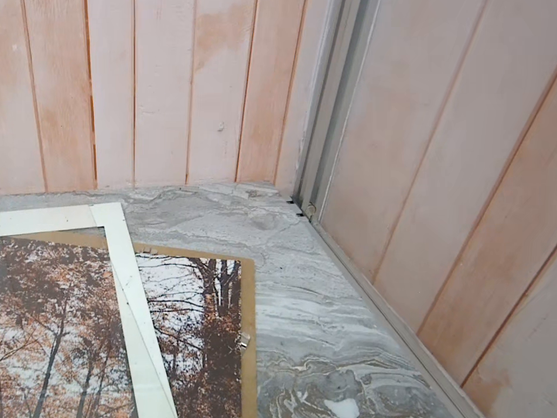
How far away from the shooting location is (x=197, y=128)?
49.2 centimetres

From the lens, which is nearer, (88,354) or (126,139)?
(88,354)

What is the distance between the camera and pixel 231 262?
37.8 centimetres

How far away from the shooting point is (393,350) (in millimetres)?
345

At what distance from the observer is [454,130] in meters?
0.404

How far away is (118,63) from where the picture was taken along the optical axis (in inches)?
16.64

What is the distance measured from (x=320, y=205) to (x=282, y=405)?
0.325 metres

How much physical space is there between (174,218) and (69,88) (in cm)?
18.7

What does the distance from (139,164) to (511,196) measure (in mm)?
356

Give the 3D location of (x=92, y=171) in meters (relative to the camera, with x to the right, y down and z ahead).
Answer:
(-0.232, -0.047, 0.457)

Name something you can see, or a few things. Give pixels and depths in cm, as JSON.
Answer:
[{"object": "white mat", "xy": [151, 373], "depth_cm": 26.2}, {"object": "brown board", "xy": [247, 373], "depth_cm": 28.8}]

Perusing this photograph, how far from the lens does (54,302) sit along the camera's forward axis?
0.291 meters

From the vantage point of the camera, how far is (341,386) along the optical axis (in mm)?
303

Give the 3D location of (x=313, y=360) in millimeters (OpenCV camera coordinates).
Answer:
(22, 106, 315)

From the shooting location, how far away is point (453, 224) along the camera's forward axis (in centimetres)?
40.7

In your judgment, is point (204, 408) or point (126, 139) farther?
point (126, 139)

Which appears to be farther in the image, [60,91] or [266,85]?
[266,85]

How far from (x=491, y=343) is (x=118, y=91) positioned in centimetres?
41.3
